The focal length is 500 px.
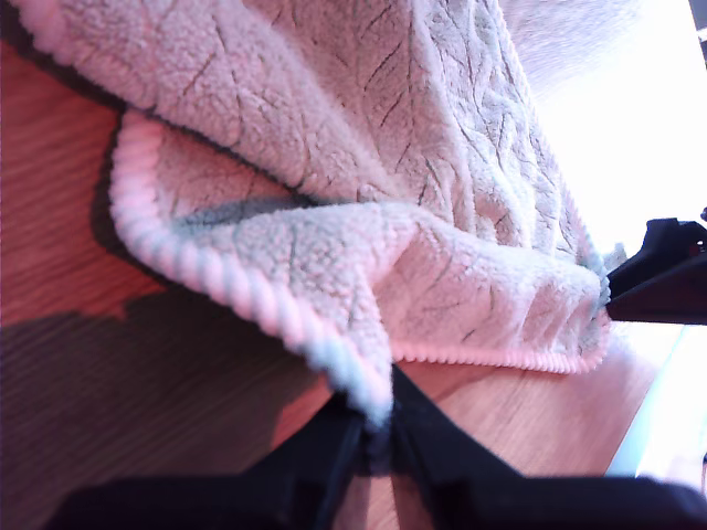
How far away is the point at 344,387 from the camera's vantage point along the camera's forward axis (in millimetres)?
105

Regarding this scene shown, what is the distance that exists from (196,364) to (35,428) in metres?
0.039

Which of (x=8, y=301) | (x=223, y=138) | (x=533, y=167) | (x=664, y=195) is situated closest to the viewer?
(x=8, y=301)

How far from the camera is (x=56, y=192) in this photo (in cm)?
12.3

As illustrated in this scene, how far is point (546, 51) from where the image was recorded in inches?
12.55

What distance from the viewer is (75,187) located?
0.126 meters

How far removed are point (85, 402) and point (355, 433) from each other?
70mm

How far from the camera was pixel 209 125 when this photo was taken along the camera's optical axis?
0.135m

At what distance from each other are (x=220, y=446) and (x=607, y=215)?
0.999 feet

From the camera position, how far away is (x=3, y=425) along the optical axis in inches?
4.32

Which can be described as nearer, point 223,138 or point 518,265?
point 223,138

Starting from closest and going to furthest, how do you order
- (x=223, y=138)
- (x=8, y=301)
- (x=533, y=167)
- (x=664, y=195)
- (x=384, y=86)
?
(x=8, y=301) < (x=223, y=138) < (x=384, y=86) < (x=533, y=167) < (x=664, y=195)

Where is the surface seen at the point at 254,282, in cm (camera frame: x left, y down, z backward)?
(2.5, 0.3, -11.7)

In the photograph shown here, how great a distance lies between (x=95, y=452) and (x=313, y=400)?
0.212 ft

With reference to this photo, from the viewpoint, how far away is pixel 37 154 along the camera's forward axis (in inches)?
4.76

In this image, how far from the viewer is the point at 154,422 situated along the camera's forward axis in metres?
0.130

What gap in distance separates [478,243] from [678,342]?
1.028 ft

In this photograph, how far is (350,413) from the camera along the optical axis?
10.3 centimetres

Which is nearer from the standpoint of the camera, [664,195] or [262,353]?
[262,353]

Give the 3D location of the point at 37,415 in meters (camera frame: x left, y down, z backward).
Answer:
(0.074, 0.033, -0.114)

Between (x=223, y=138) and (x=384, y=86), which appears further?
(x=384, y=86)

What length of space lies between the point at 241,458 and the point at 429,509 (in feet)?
0.273

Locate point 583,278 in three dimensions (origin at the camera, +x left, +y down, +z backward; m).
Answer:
(-0.115, 0.004, -0.259)
